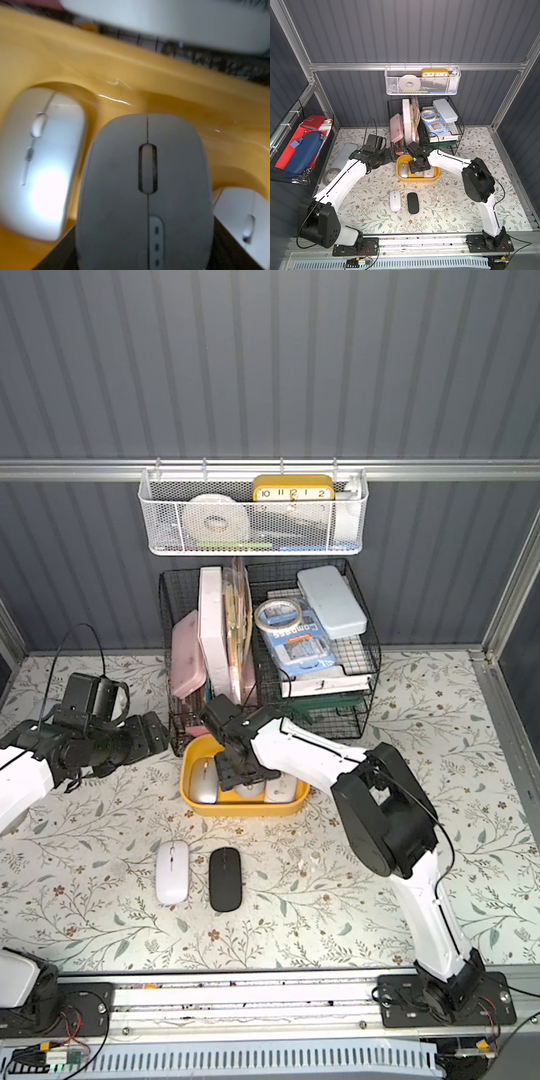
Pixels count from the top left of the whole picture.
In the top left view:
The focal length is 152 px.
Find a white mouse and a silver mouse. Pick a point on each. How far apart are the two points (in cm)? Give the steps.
White mouse: at (247, 221), depth ~ 11.0 cm
Silver mouse: at (38, 164), depth ~ 9.7 cm
Gap across the image ~ 14.8 cm
Depth gap = 11.0 - 9.7 = 1.3 cm
Total distance = sqrt(gap across the image**2 + depth gap**2) = sqrt(14.8**2 + 1.3**2) = 14.9 cm
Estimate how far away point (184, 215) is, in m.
0.061
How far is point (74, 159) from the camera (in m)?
0.102
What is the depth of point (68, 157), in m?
0.100
